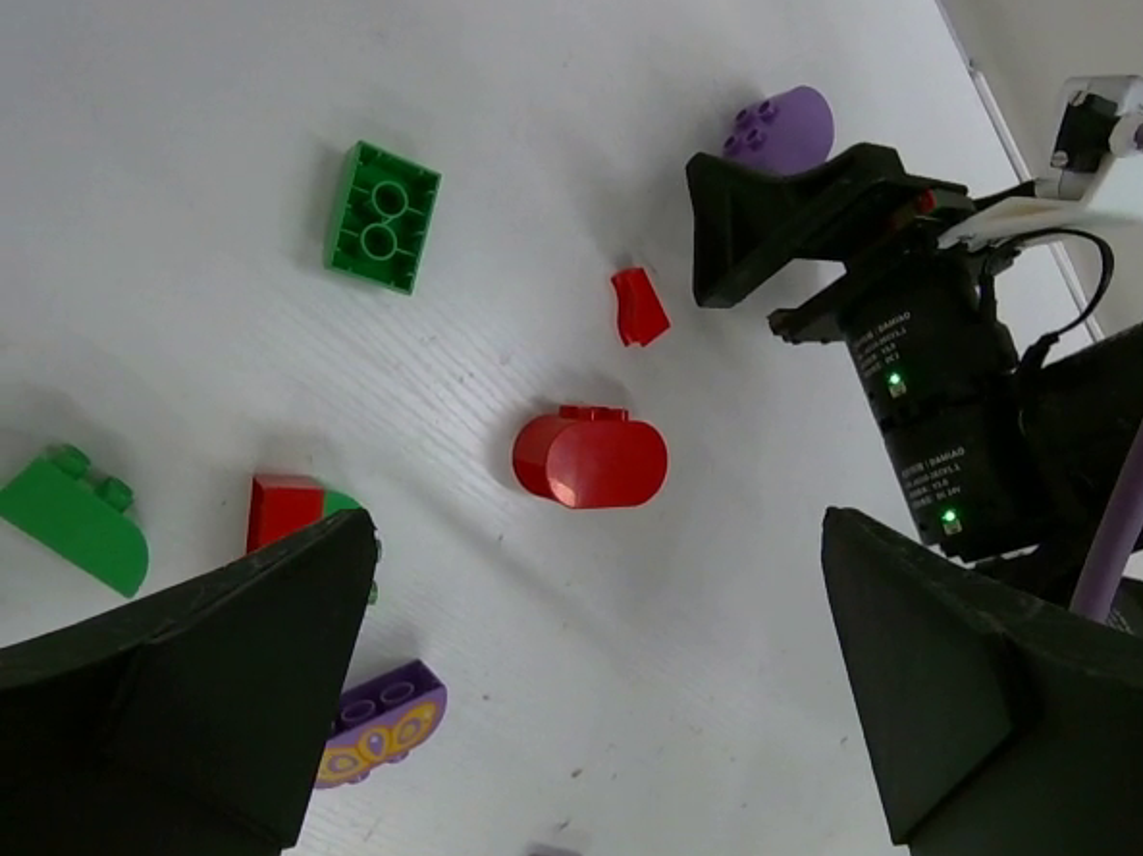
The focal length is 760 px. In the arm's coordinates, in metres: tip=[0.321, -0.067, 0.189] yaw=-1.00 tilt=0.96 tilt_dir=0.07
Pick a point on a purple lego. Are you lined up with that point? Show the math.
Purple lego: at (388, 716)
Spot straight below the gripper: (351, 450)
Offset right in the image ≈ 0.003 m
Offset up in the image ≈ -0.099 m
Image right, in the arm's axes = (cos(yaw), sin(yaw)) = (cos(-1.00), sin(-1.00)) = (0.540, -0.841)
Image up, in the arm's axes = (-sin(yaw), cos(yaw)) = (0.841, 0.540)
Move = offset right × image right + offset up × image up = 0.003 × (0.540, -0.841) + (-0.099) × (0.841, 0.540) = (-0.082, -0.056) m
Target = tip + move = (0.321, -0.067) + (-0.082, -0.056) = (0.239, -0.123) m
Distance to move = √((-0.082)² + (-0.056)²) = 0.099 m
Lined up (within 0.02 m)? 0.099 ≥ 0.02, so no
